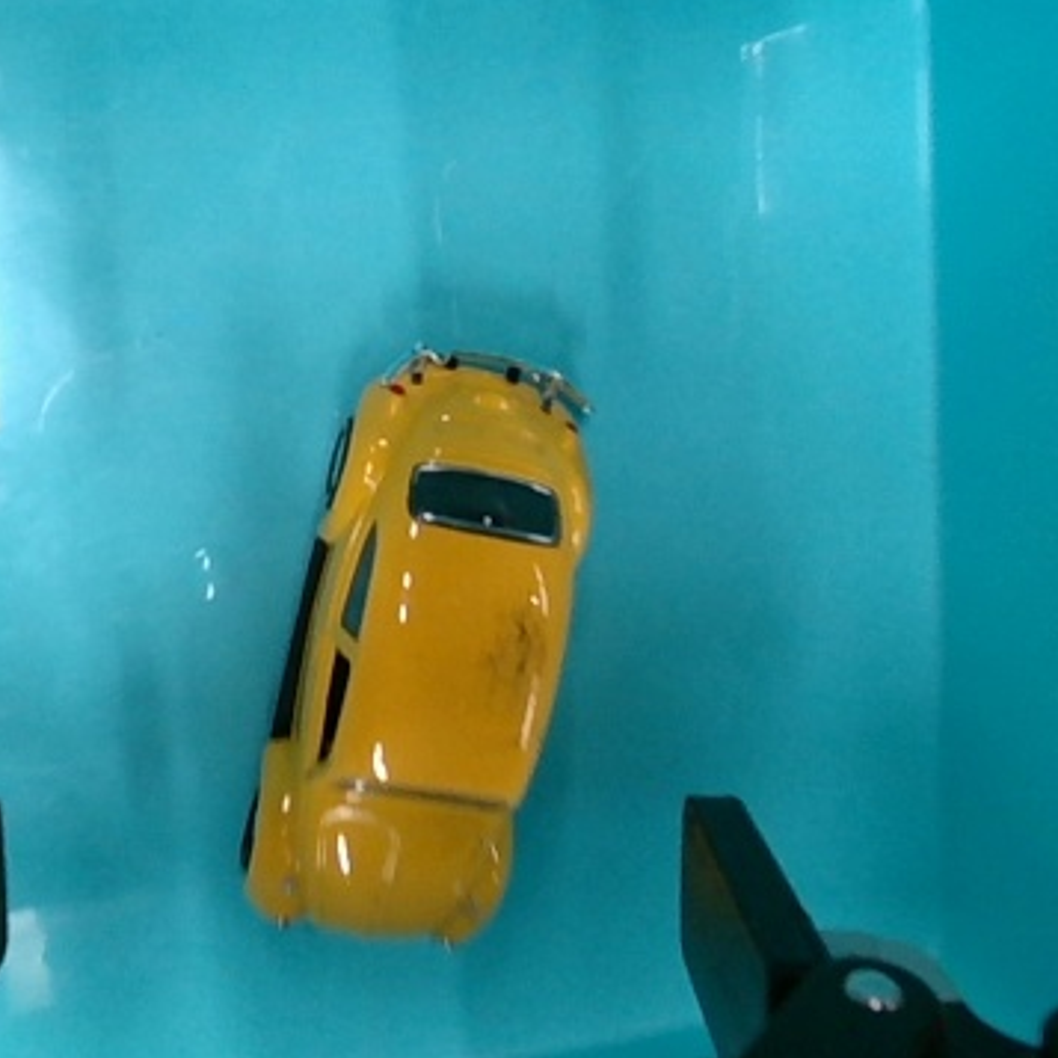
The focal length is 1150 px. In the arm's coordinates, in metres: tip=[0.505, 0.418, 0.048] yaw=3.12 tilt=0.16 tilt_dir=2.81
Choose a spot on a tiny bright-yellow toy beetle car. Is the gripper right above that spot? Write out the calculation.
Tiny bright-yellow toy beetle car: pixel (425, 656)
Spot straight below the gripper: (340, 787)
Gap right in the image ≈ 0.014 m
Gap up in the image ≈ 0.020 m
Image right, in the arm's axes = (cos(yaw), sin(yaw)) = (cos(3.12), sin(3.12)) = (-1.000, 0.022)
Image up, in the arm's axes = (-sin(yaw), cos(yaw)) = (-0.022, -1.000)
Move = gap right × image right + gap up × image up = 0.014 × (-1.000, 0.022) + 0.020 × (-0.022, -1.000) = (-0.014, -0.020) m
New position = tip + move = (0.505, 0.418) + (-0.014, -0.020) = (0.491, 0.398) m
Length of the move = √((-0.014)² + (-0.020)²) = 0.024 m
Lined up (within 0.02 m)? 0.024 ≥ 0.02, so no
